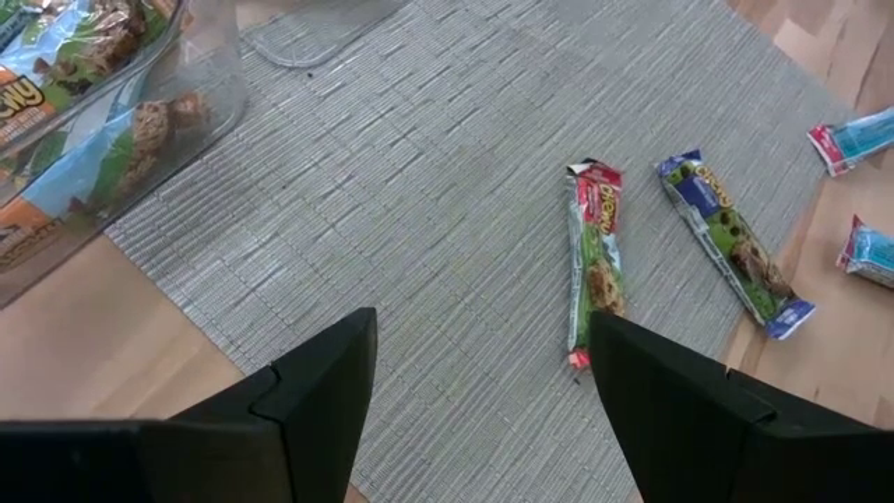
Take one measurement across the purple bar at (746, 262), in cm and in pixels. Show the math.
Actual span ≈ 14.2 cm
Opposite edges: (669, 158), (795, 327)
Span in the image = √((795 - 669)² + (327 - 158)²) = 211 px
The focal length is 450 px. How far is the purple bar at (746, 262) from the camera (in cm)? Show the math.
Depth = focal length · actual span / span in the image = 450 · 14.2 / 211 = 30.3 cm
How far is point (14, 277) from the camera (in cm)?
22.9
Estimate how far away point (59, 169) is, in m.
0.216
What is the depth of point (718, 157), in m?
0.363
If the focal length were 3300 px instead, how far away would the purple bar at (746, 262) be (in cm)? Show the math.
Depth = focal length · actual span / span in the image = 3300 · 14.2 / 211 = 222.1 cm
